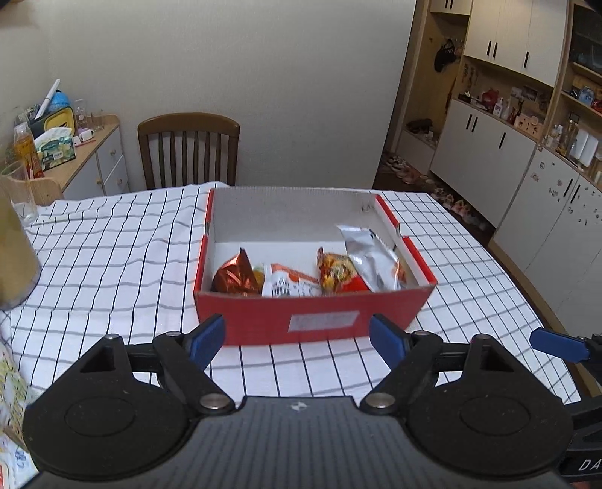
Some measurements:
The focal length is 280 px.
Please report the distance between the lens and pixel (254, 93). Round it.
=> 1.03 metres
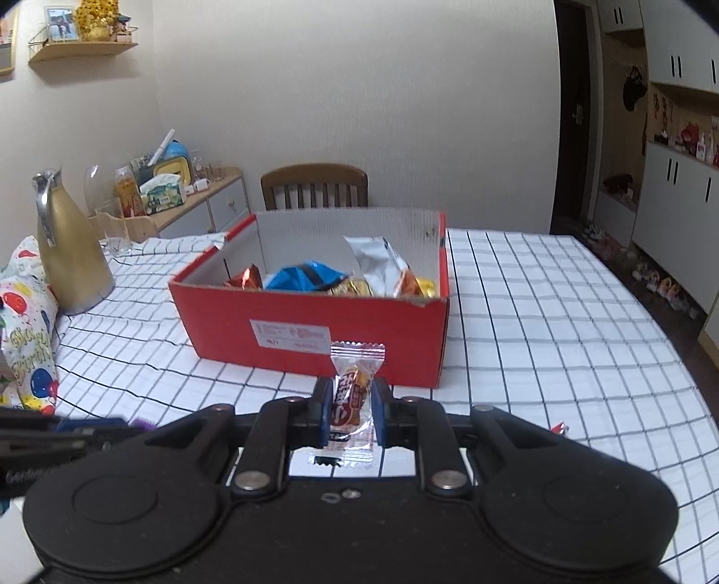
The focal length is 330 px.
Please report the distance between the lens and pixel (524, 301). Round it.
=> 0.42 metres
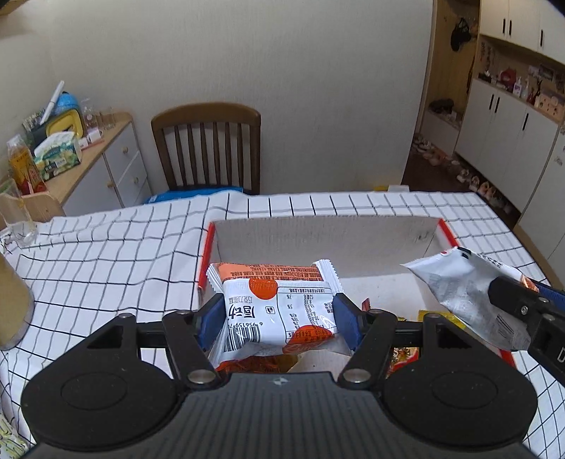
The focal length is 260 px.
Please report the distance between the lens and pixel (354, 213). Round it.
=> 0.45 metres
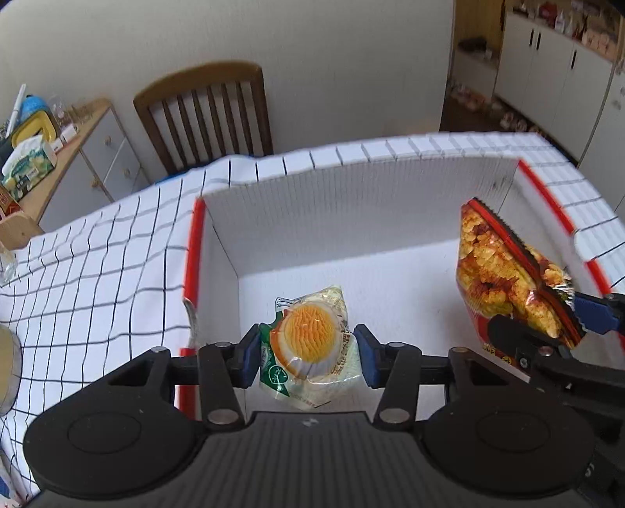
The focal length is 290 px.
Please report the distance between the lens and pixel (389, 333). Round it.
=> 0.23 metres
